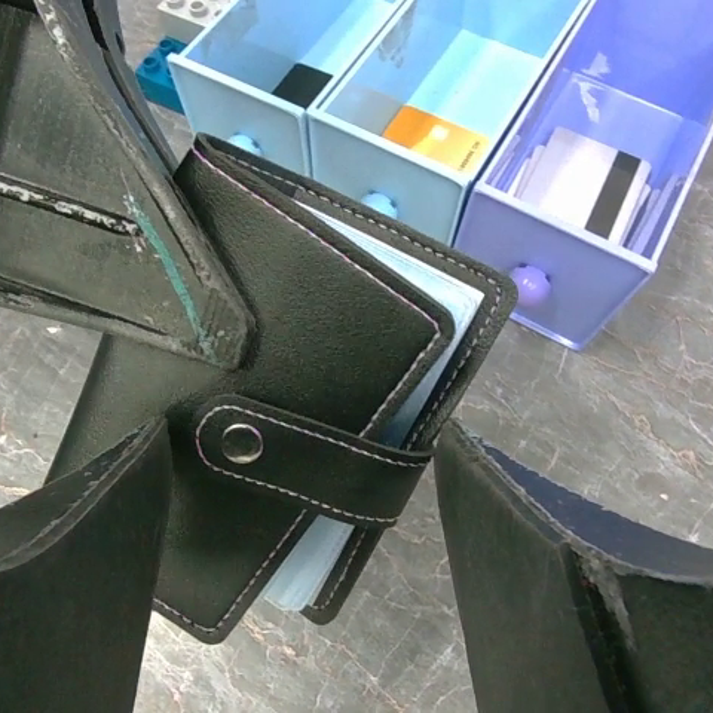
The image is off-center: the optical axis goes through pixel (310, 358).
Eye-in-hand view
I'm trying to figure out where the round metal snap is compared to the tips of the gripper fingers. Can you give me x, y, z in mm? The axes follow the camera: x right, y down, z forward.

(-14, 1, -7)

